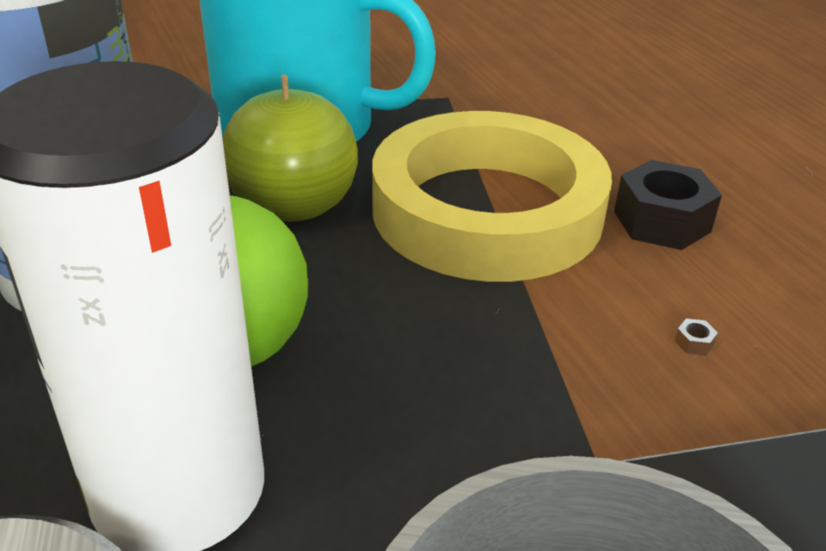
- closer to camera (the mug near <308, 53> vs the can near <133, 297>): The can.
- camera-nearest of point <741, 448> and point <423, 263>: Point <741, 448>.
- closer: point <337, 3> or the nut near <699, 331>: The nut near <699, 331>.
